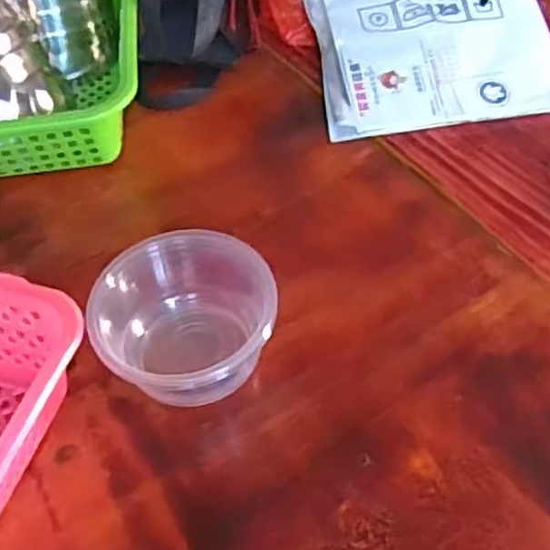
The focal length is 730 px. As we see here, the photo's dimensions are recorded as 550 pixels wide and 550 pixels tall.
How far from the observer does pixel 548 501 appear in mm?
427

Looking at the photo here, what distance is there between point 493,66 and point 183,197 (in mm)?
305

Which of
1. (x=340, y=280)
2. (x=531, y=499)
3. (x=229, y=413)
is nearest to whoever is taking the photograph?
(x=531, y=499)

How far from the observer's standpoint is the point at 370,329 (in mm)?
509

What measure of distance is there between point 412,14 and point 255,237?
279 mm

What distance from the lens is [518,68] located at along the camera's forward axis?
2.131ft

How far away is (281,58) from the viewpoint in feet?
2.30

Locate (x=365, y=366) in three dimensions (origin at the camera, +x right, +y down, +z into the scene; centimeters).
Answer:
(6.1, 6.2, 49.4)

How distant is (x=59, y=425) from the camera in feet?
1.57

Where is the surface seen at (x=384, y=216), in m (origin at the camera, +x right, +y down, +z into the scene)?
(0.085, -0.046, 0.562)

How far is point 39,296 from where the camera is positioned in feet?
1.49

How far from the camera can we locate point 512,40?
664 mm

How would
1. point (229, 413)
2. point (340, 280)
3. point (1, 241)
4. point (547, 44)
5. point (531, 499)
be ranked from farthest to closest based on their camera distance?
point (547, 44)
point (1, 241)
point (340, 280)
point (229, 413)
point (531, 499)

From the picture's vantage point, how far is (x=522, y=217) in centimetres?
56.4

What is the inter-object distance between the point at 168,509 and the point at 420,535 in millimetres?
147

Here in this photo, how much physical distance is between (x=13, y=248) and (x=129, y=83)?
0.16 m

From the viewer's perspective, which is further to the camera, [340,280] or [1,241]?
[1,241]

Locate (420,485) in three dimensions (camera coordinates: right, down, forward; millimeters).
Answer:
(88, 126, 440)

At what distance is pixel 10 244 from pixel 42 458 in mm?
198

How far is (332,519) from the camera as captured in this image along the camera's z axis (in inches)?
17.07

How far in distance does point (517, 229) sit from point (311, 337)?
0.610 ft

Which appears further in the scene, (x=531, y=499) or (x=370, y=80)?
(x=370, y=80)

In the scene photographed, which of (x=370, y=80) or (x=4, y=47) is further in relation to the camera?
(x=370, y=80)
